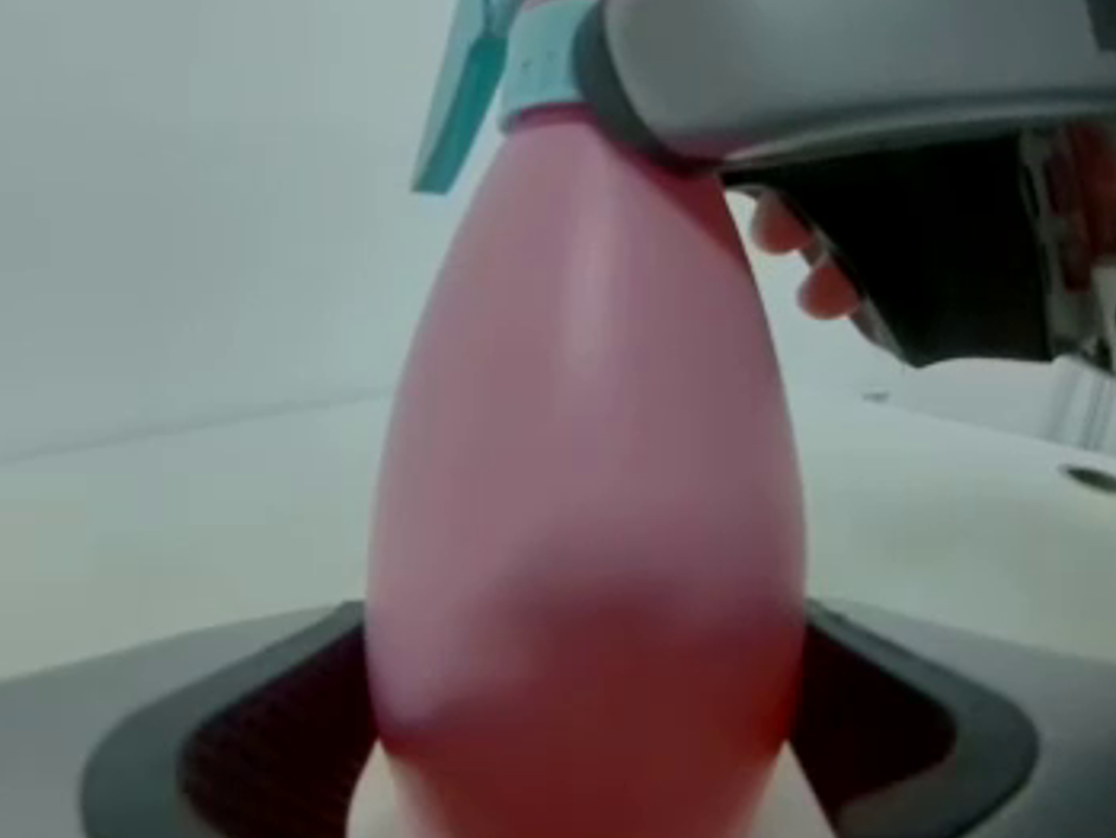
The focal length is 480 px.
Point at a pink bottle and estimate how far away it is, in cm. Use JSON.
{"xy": [586, 538], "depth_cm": 6.7}
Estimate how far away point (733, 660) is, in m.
0.072
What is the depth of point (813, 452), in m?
0.331
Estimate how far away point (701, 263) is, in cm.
7.7
